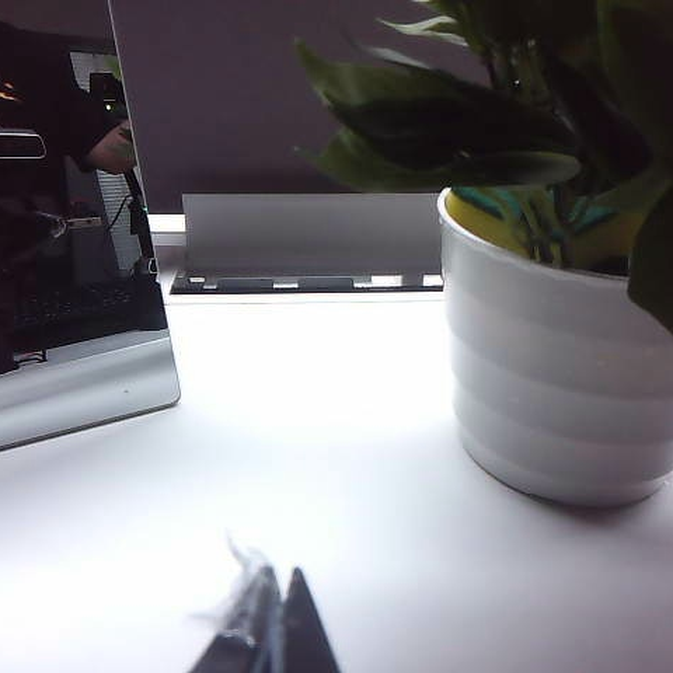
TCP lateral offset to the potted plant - Right 0.088 m.
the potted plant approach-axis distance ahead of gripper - 0.129 m.
